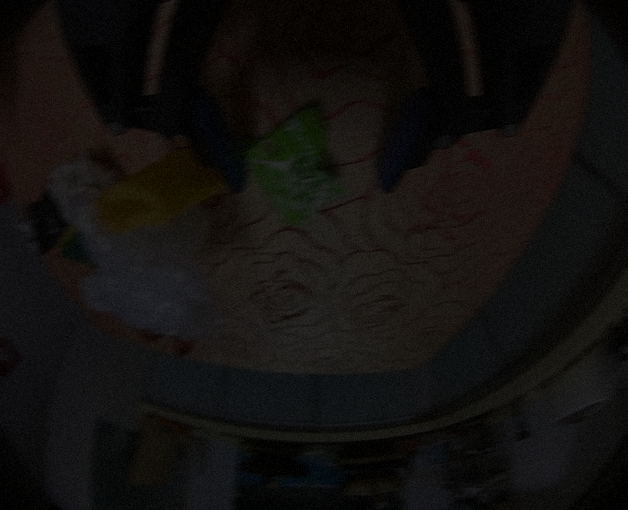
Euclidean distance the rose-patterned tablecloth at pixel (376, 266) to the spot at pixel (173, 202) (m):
0.157
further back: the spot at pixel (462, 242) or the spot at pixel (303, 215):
spot at pixel (462, 242)
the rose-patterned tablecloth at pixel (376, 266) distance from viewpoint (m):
0.189
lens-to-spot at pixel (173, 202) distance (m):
0.069
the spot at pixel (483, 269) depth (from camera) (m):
0.194
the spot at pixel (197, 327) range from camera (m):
0.097
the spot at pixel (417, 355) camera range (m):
0.324
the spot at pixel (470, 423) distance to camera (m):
0.625
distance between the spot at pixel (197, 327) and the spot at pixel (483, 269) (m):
0.238
